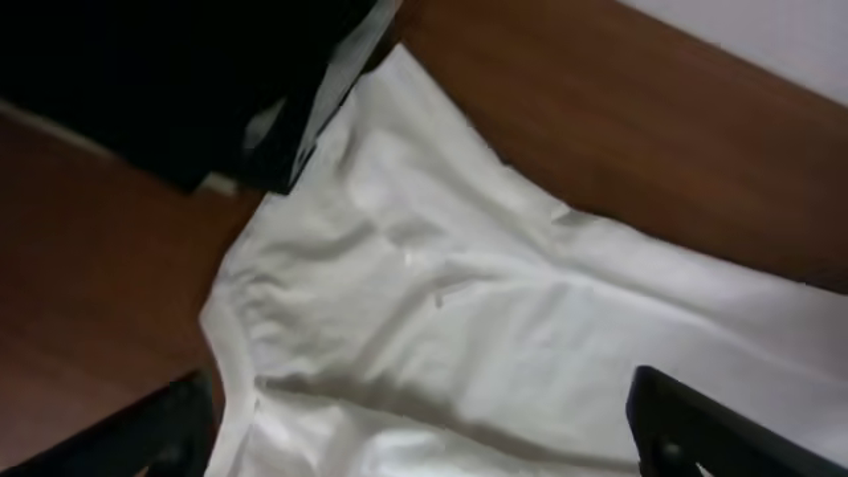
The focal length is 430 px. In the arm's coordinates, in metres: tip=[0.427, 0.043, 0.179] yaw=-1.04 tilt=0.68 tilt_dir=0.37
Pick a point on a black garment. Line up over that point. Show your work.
Black garment: at (133, 66)
Spot straight below the gripper: (384, 353)
Offset right in the picture ≈ -0.152 m
Offset up in the picture ≈ 0.160 m
Picture right, in the arm's axes = (cos(yaw), sin(yaw)) = (cos(-1.04), sin(-1.04)) = (0.506, -0.862)
Picture up, in the arm's axes = (-sin(yaw), cos(yaw)) = (0.862, 0.506)
Move = offset right · picture right + offset up · picture up = -0.152 · (0.506, -0.862) + 0.160 · (0.862, 0.506) = (0.061, 0.212) m
Goal = tip + move = (0.427, 0.043) + (0.061, 0.212) = (0.488, 0.255) m
Distance to move = √(0.061² + 0.212²) = 0.221 m
Lined up before moving (within 0.02 m)? 0.221 ≥ 0.02, so no
